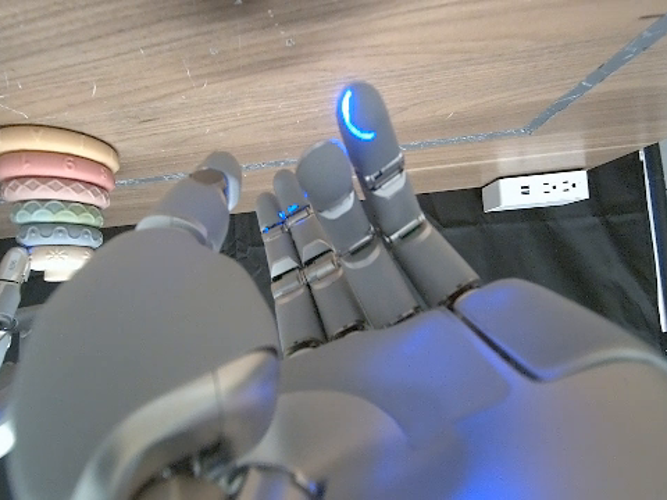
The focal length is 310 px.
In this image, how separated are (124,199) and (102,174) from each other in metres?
0.219

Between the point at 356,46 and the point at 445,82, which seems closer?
the point at 356,46

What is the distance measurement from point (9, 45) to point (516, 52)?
29.8 centimetres

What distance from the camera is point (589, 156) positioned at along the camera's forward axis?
474 mm

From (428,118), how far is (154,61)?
227 millimetres

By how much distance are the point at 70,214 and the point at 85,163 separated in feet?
0.139

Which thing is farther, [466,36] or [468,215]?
[468,215]

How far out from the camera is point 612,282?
1.928 ft

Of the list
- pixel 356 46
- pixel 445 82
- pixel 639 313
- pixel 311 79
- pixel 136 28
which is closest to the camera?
pixel 136 28

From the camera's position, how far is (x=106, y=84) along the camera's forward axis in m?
0.194

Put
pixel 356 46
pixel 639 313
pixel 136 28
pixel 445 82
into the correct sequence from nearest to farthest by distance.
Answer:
pixel 136 28, pixel 356 46, pixel 445 82, pixel 639 313

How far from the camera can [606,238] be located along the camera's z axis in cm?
59.0

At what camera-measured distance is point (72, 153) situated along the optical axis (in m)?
0.244

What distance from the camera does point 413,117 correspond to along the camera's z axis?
0.290 m

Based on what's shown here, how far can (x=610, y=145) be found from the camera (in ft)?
1.433

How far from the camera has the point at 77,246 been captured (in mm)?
256

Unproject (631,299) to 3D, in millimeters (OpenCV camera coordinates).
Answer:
(523, 81, 583)

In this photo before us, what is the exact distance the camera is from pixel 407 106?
268mm

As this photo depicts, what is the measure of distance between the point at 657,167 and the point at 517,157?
329 mm

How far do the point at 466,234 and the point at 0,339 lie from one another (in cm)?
65.1

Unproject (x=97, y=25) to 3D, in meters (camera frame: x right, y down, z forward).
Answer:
(-0.120, -0.105, 0.151)

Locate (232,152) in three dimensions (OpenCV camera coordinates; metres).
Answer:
(-0.107, -0.094, 0.319)

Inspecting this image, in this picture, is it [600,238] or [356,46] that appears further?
[600,238]
